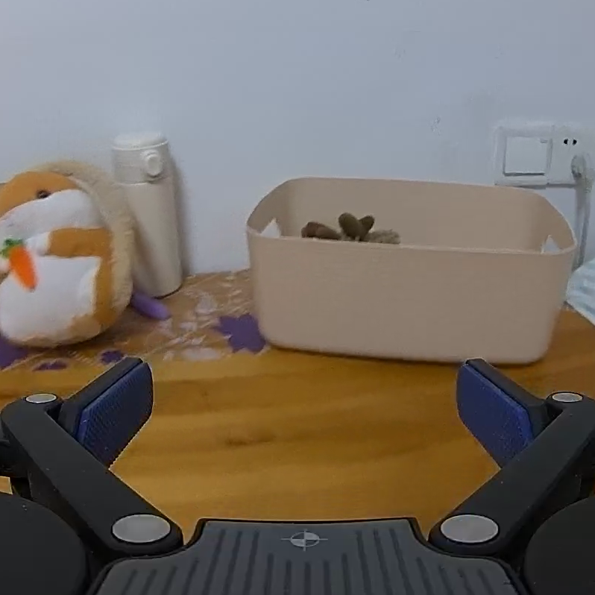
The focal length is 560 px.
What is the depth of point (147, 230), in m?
0.582
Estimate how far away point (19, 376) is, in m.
0.458
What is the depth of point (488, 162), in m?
0.708
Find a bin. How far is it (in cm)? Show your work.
Location: (411, 293)
Endpoints: (249, 261), (568, 279)
Apparent span = √((568 - 249)² + (279 - 261)²) = 320 px
Physical span ≈ 27.3 cm
Distance = focal length × physical span / apparent span = 560 × 27.3 / 320 = 47.8 cm
